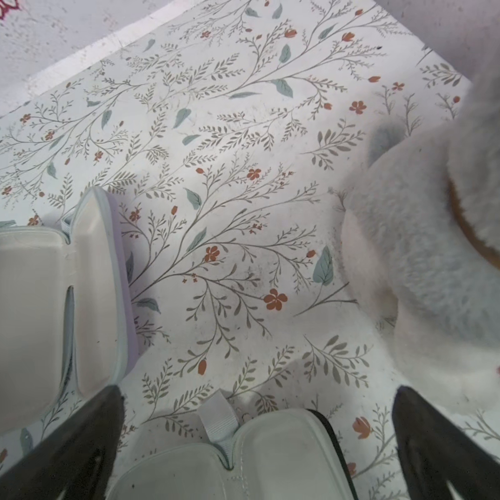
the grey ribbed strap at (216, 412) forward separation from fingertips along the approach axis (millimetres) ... 75
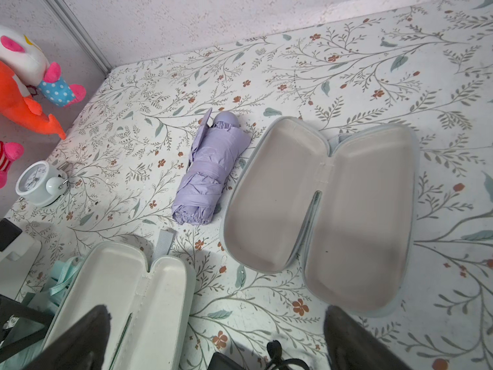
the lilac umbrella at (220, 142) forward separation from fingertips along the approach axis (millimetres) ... 243
